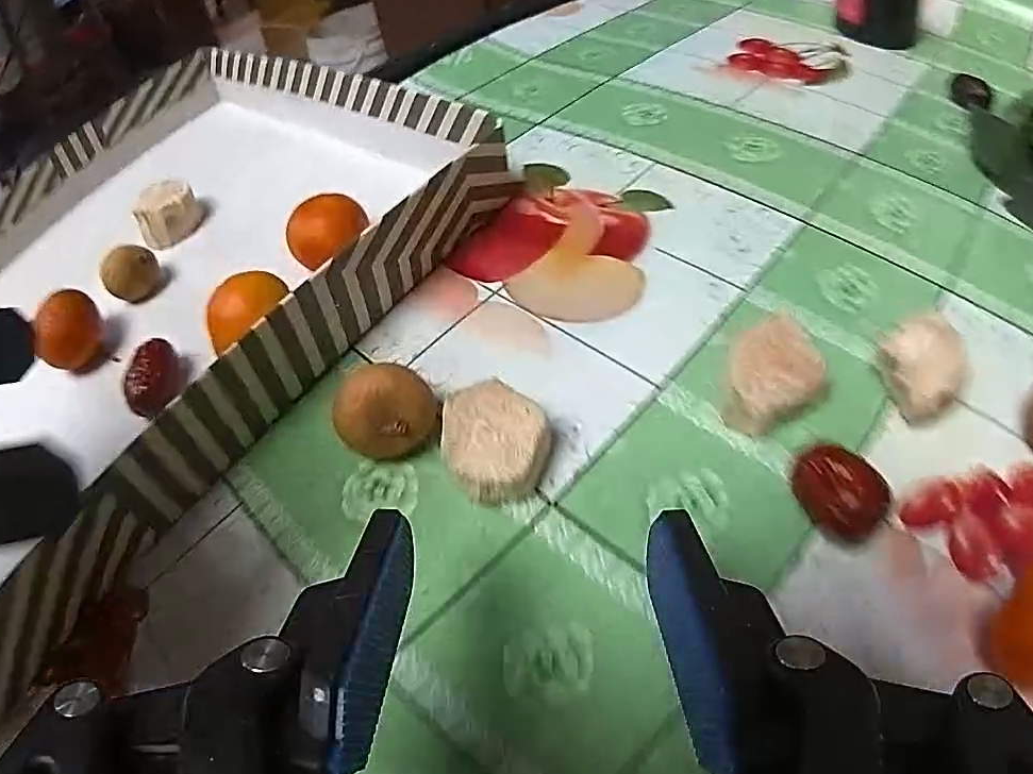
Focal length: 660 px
Would you mind estimating how wide the brown fruit at pixel <386, 406> is (cm)? Answer: Approximately 2.9 cm.
Find the real distance, not the image one, between the brown fruit at pixel <386, 406> and the dark red fruit at pixel <150, 377>. (in cm) Answer: Approximately 9.2 cm.
